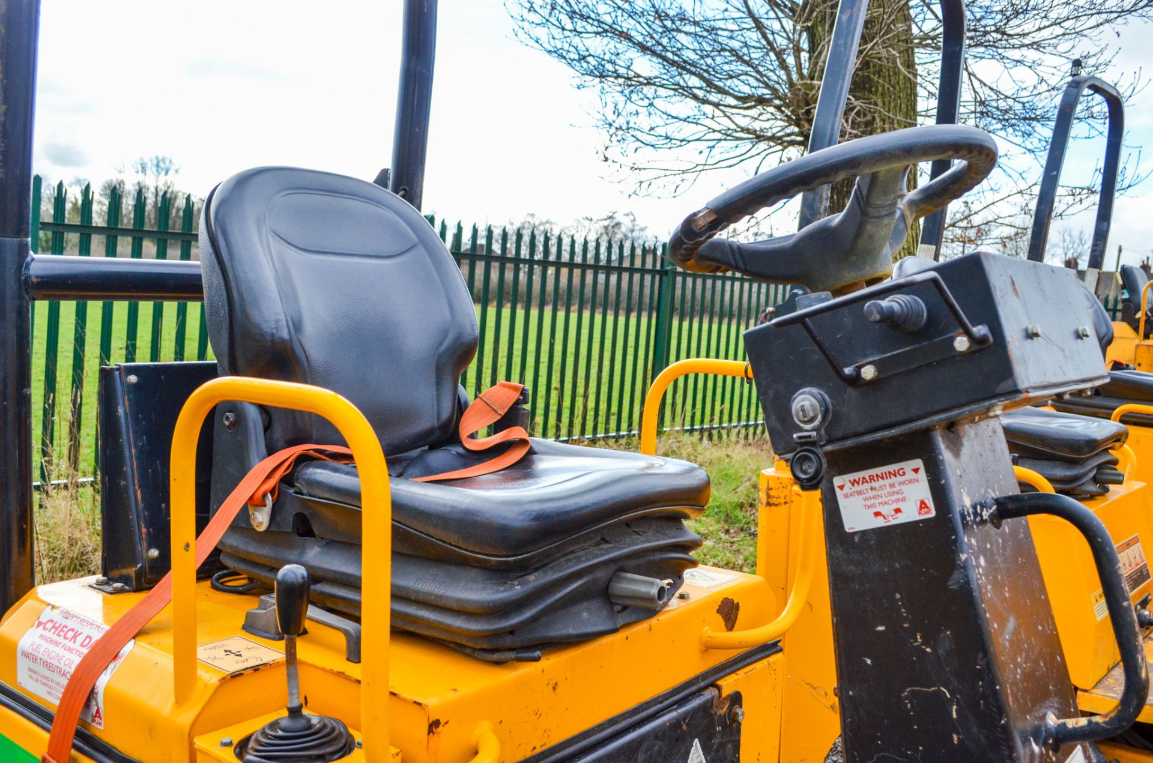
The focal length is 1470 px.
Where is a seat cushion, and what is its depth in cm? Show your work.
Pixel: (523, 497)
Endpoints: (299, 490), (707, 490)
Size in the image = 707 - 299 = 408 px
Actual size ≈ 45.9 cm
Distance = focal length · actual size / size in the image = 1470 · 45.9 / 408 = 165.4 cm
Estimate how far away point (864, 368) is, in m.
1.43
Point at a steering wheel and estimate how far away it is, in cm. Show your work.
Pixel: (849, 229)
Endpoints: (674, 263), (996, 150)
Size in the image = √((996 - 674)² + (263 - 150)²) = 341 px
Actual size ≈ 37.5 cm
Distance = focal length · actual size / size in the image = 1470 · 37.5 / 341 = 161.7 cm
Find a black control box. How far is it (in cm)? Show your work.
Pixel: (925, 353)
Endpoints: (759, 388), (1091, 315)
Size in the image = √((1091 - 759)² + (388 - 315)²) = 340 px
Actual size ≈ 33.1 cm
Distance = focal length · actual size / size in the image = 1470 · 33.1 / 340 = 143.1 cm
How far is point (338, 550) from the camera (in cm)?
170.2
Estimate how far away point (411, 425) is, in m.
2.02
